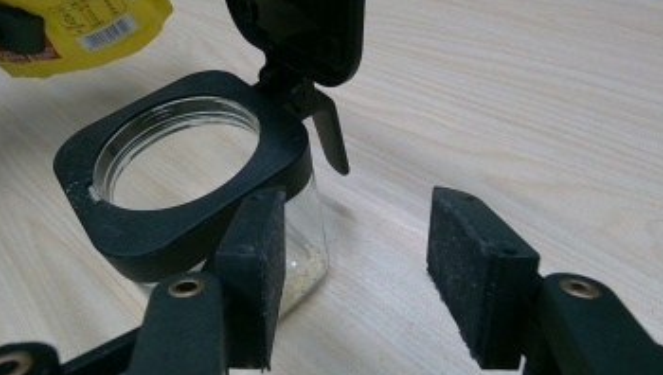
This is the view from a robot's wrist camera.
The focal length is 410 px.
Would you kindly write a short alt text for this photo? An open clear jar with a dark hinged lid stands on a pale wood-grain surface in front of a gripper.
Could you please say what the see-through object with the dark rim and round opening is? It is a clear jar with a little pale, grainy material inside.
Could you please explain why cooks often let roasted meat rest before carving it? Resting helps the meat hold on to its juices when it is cut.
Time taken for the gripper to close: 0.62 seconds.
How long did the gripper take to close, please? 0.62 seconds
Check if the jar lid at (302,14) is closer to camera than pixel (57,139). Yes
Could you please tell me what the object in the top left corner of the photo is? A yellow pouch
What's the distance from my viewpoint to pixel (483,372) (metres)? ~0.159 m
